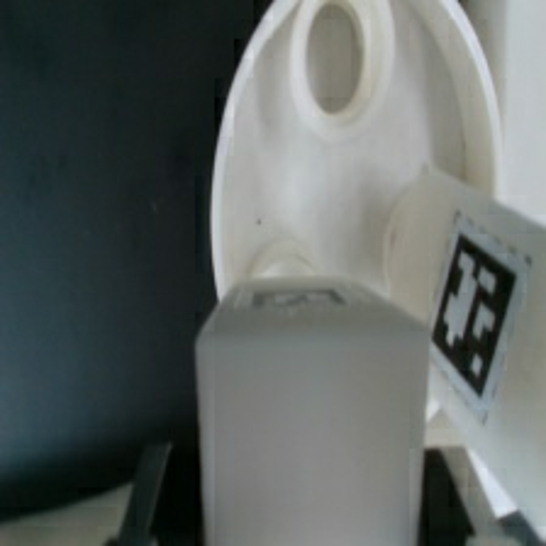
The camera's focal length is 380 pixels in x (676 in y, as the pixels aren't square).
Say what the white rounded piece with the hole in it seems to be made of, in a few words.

White plastic

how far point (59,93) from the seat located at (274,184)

Approx. 8.4 centimetres.

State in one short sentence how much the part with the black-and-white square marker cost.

I can't tell its price from the photo.

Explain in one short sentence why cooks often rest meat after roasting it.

Resting lets the juices settle so that less is lost when the meat is cut.

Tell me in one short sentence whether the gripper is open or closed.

The gripper seems to be closed around a white part.

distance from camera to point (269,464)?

Approx. 6.7 centimetres.

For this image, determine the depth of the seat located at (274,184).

Approx. 15.5 centimetres.

